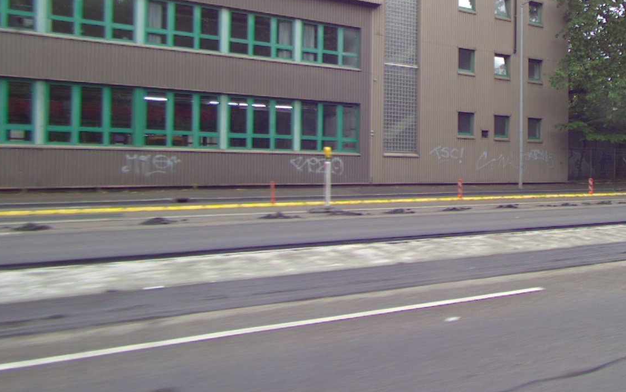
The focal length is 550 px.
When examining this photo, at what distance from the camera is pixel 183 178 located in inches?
1020

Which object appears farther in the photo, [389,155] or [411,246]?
[389,155]

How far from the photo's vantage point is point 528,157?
33706 mm

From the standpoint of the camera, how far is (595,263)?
758 centimetres

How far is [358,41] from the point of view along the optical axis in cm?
2884

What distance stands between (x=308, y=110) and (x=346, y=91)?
18.1 feet

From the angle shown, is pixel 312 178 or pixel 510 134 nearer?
pixel 312 178

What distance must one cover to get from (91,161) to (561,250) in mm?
20660

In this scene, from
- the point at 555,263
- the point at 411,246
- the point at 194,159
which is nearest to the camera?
the point at 555,263

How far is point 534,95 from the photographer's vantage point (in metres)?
33.7

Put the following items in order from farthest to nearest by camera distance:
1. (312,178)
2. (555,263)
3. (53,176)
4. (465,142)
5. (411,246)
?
(465,142), (312,178), (53,176), (411,246), (555,263)

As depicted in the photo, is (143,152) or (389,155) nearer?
(143,152)

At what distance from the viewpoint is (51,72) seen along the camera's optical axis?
23763 mm

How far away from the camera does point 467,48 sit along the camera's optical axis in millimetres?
32232

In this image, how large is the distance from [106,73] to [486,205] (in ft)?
56.9

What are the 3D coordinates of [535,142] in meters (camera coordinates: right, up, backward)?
(14.45, 3.25, -33.90)

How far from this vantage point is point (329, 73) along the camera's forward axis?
28.3 metres

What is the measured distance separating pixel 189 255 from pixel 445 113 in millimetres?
25020

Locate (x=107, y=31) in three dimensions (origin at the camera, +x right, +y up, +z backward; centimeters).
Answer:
(-858, 674, -2456)

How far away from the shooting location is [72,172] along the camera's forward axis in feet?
79.8

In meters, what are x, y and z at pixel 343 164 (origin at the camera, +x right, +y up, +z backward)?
(1.66, 1.60, -28.89)

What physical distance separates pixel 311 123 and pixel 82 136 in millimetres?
14149

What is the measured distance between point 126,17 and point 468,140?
19.6 m
